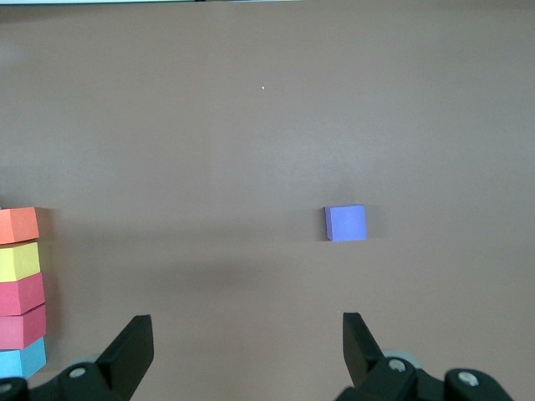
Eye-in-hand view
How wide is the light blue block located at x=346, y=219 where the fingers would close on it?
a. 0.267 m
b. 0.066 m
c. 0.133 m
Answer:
b. 0.066 m
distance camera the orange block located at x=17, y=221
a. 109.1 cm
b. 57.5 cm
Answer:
b. 57.5 cm
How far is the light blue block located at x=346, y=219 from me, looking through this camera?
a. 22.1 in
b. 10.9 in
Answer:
a. 22.1 in
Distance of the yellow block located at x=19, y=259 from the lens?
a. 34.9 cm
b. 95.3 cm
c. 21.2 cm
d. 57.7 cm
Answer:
d. 57.7 cm
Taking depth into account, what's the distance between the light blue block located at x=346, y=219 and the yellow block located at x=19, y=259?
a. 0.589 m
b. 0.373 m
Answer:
a. 0.589 m
